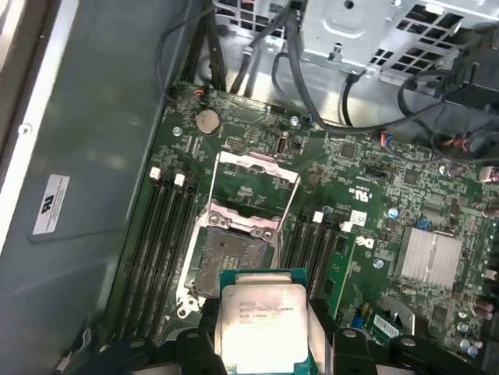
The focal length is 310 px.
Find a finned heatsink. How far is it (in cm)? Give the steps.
Pixel: (425, 258)
Edge pixels: (400, 251), (457, 265)
Size in the image = √((457 − 400)² + (265 − 251)²) = 59 px
Physical size ≈ 4.7 cm
Distance = focal length × physical size / size in the image = 310 × 4.7 / 59 = 24.7 cm
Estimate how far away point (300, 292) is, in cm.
16.0
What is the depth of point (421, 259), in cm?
24.9
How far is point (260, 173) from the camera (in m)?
0.264
